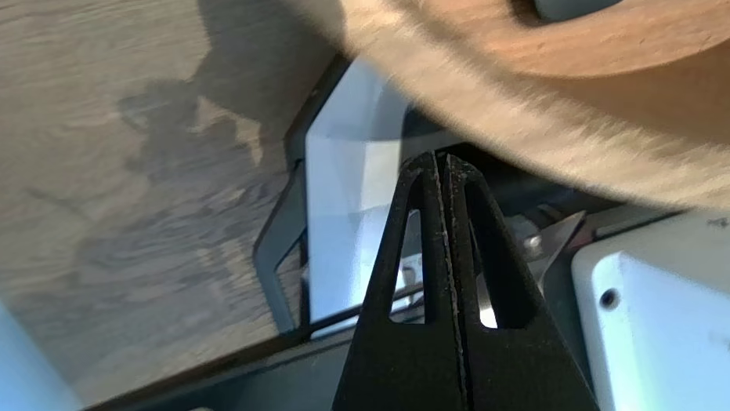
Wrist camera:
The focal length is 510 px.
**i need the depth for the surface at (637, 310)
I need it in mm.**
218 millimeters.

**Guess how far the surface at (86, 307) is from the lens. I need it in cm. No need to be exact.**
76 centimeters.

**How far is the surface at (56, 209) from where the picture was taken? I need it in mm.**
699 millimeters.

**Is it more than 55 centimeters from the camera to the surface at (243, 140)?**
Yes.

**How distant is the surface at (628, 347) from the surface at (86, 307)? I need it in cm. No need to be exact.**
75 centimeters.

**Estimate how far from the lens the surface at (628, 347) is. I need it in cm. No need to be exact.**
23 centimeters.

